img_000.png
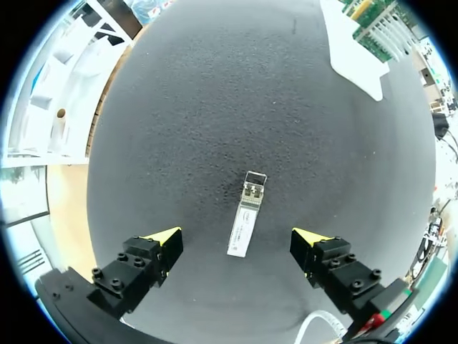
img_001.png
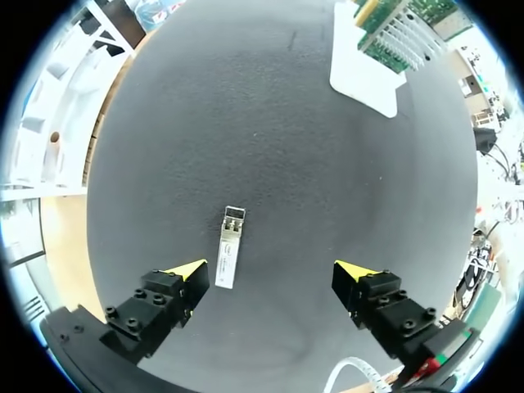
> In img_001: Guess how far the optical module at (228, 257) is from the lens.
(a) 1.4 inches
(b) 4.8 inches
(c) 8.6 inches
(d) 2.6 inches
b
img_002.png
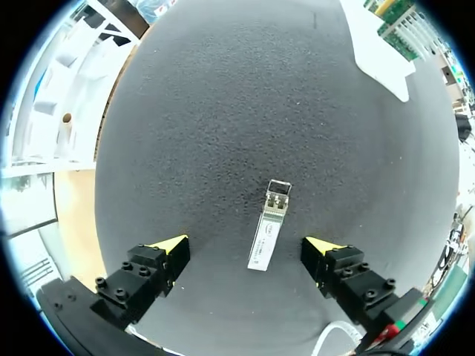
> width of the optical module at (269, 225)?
0.6 inches
